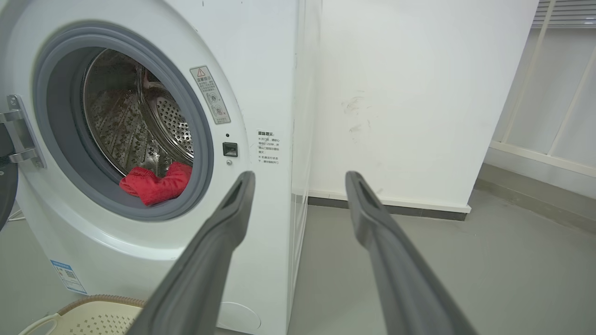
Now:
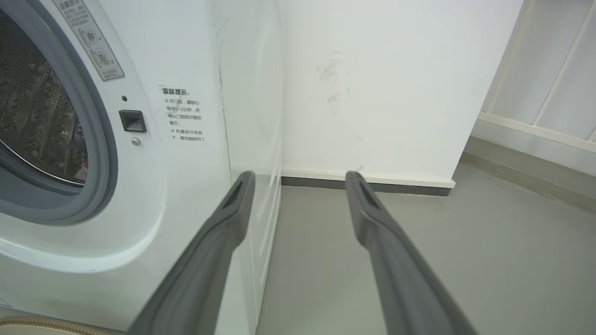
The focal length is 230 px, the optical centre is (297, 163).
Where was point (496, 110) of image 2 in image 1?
[511, 141]
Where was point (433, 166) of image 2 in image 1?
[448, 191]
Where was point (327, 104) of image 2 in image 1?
[350, 134]
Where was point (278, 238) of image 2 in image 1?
[304, 251]
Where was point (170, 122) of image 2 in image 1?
[259, 151]
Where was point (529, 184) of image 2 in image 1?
[546, 211]
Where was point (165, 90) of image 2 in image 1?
[259, 132]
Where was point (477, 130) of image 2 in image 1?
[493, 159]
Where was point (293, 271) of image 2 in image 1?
[318, 279]
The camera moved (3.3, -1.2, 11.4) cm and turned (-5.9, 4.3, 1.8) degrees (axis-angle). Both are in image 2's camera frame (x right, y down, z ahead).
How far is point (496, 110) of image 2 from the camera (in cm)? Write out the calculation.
Same point in image 1: (511, 141)
Lens distortion: too large to triangulate
Depth ≈ 116.5 cm
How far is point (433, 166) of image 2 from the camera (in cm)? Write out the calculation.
Same point in image 1: (448, 191)
Lens distortion: small
Without the rotation = (448, 191) rotated by (5.9, -4.3, -1.8) degrees = (424, 162)
Disparity in x = 424 − 433 = -9 px, too small to triangulate
Depth ≈ 87.6 cm
